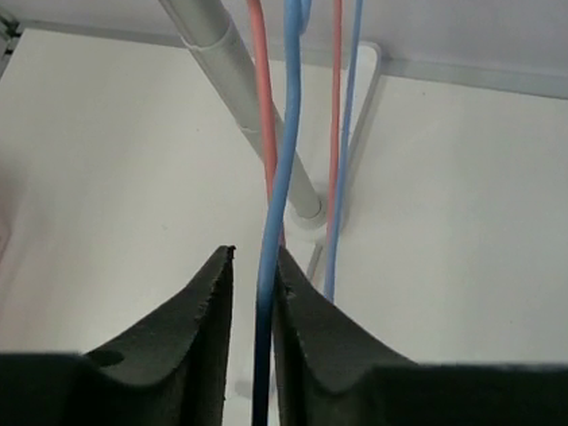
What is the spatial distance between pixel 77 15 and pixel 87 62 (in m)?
0.070

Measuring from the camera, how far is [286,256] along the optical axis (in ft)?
0.459

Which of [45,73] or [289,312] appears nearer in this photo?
[289,312]

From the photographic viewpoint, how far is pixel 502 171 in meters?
0.486

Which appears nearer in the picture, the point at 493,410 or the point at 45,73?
the point at 493,410

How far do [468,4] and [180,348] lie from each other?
449mm

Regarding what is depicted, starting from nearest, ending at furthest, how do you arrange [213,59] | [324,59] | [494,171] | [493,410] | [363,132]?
[493,410], [213,59], [494,171], [363,132], [324,59]

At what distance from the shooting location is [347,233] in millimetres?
511

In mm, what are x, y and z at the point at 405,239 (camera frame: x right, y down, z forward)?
(111, 24, 494)

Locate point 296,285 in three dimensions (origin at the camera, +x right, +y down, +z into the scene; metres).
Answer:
(0.003, 0.015, 0.116)

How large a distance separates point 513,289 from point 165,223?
34.8 cm

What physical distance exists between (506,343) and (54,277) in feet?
1.544

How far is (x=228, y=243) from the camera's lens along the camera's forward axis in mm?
545

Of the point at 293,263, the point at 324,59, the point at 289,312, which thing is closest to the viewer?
the point at 289,312

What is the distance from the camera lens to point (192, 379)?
0.070 metres

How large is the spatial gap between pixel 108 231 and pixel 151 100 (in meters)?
0.166

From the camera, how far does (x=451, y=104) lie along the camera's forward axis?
51.8 centimetres

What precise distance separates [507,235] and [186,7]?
0.380 meters

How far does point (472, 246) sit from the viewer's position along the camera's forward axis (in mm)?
475

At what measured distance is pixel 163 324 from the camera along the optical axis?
0.091 metres

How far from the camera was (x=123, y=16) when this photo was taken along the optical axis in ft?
2.128

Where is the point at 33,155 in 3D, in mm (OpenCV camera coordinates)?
(-322, -73, 660)

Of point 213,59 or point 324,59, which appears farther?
point 324,59
